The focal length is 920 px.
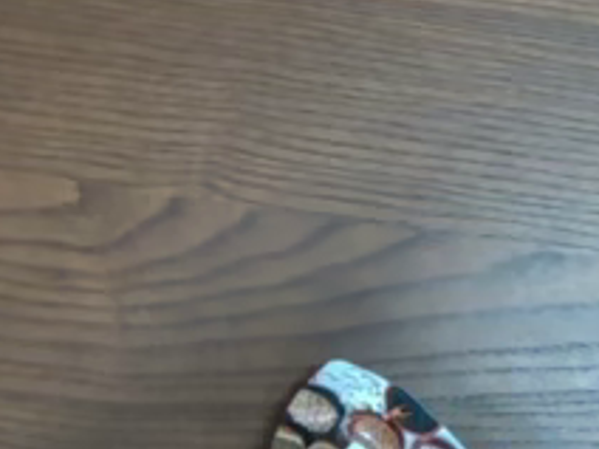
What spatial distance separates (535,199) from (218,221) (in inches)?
4.77

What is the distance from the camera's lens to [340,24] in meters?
0.368

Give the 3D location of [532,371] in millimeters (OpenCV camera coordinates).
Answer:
(88, 55, 334)

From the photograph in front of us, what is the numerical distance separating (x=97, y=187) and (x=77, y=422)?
8.9 centimetres

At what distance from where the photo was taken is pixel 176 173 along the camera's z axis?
0.365 metres

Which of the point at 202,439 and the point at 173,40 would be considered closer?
the point at 202,439

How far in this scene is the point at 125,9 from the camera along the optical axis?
1.248ft

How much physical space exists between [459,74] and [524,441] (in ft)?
0.471

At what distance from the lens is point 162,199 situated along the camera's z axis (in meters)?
0.364

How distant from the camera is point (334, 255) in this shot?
35.2cm

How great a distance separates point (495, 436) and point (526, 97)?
0.131 meters

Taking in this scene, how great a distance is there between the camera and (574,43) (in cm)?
35.5

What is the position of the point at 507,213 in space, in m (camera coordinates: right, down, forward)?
(0.080, -0.004, 0.346)

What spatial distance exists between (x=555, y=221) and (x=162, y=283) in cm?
15.1

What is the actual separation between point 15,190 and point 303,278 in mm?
116

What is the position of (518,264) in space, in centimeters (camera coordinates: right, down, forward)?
(8.4, 1.5, 34.2)

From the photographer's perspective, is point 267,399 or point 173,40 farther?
point 173,40

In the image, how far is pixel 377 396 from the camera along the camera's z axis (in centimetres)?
31.0

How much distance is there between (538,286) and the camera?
0.340m

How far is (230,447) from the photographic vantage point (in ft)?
1.127
